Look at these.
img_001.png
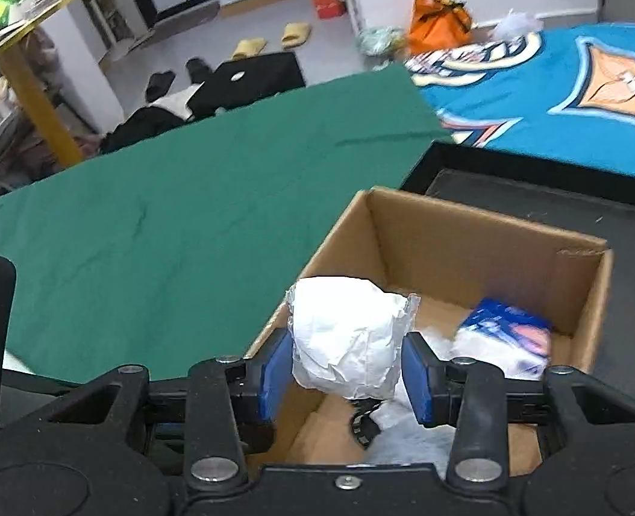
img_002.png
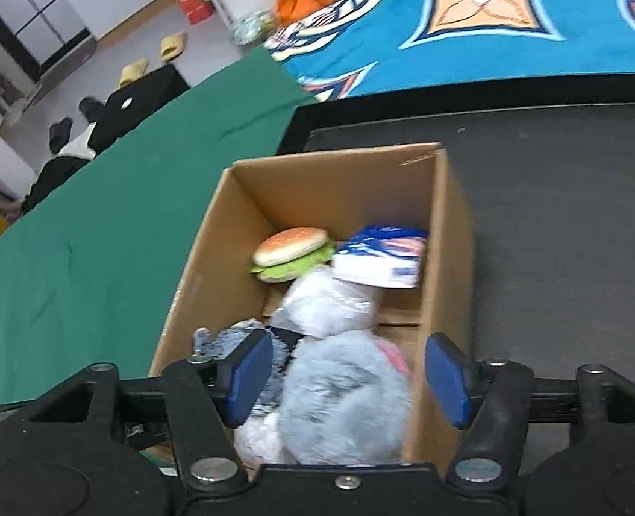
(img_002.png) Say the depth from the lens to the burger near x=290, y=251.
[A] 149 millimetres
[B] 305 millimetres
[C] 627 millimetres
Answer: B
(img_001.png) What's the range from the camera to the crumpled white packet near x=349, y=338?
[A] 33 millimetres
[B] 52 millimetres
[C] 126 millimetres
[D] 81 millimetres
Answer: C
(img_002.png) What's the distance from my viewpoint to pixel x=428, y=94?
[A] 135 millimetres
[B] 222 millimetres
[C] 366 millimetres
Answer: C
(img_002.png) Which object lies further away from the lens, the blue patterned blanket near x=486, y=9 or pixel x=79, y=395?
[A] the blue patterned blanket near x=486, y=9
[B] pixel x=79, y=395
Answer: A
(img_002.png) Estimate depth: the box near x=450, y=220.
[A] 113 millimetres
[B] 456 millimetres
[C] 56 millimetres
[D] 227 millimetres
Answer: D
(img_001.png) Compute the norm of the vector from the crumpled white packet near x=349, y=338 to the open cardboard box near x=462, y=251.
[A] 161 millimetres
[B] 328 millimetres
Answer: A
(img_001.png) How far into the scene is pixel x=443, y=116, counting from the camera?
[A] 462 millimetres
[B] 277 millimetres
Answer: A
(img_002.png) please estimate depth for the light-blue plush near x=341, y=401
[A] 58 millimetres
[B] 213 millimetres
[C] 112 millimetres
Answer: B
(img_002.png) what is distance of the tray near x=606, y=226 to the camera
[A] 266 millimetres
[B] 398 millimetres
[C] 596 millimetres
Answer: A
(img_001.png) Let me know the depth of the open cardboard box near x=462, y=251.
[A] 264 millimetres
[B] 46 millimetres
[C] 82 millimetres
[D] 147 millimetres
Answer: A
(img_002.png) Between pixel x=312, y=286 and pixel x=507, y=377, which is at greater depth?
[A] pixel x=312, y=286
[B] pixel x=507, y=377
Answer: A
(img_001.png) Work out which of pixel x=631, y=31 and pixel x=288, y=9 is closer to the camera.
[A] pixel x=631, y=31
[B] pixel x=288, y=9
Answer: A
